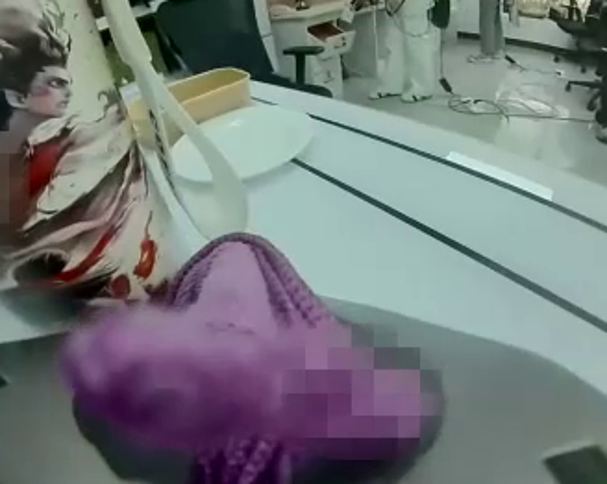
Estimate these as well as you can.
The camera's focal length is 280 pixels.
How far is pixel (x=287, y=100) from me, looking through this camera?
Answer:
0.36 m.
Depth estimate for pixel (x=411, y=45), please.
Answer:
1.66 m.
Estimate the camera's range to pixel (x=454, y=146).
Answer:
0.24 m.
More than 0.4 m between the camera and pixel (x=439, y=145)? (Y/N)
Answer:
N.
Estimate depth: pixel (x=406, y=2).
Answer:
1.36 m.
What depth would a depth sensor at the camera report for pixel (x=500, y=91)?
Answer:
1.96 m.
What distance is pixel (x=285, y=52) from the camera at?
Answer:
1.26 m.
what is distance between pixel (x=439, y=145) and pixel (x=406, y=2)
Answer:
1.89 m.
